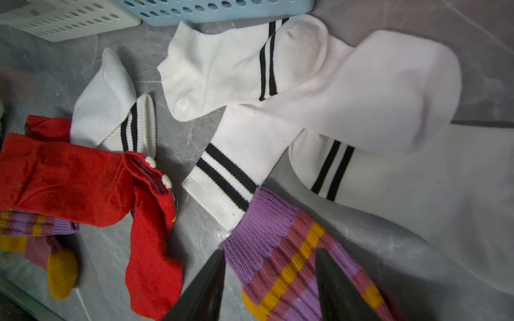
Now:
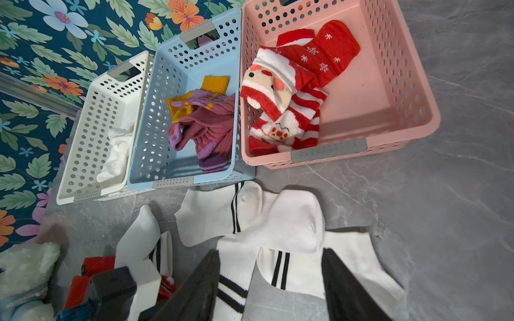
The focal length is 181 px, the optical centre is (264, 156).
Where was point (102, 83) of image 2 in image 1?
out of view
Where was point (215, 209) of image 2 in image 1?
[229, 63]
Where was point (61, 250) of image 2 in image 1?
[6, 106]
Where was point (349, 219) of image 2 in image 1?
[507, 107]
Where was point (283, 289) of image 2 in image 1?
[330, 200]
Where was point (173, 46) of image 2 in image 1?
out of view
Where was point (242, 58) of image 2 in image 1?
out of view
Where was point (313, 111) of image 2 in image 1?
out of view
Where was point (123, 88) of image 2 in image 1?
out of view
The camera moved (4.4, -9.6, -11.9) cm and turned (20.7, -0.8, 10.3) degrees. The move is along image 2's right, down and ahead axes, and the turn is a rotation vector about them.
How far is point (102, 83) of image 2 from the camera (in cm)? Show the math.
Match in image 1: out of view, so can't triangulate
Estimated depth ~ 46.1 cm
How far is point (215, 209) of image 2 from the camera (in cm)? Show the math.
Match in image 1: (229, 63)
Lens distortion: small, but non-square pixels can throw off triangulation
Estimated depth ~ 31.9 cm
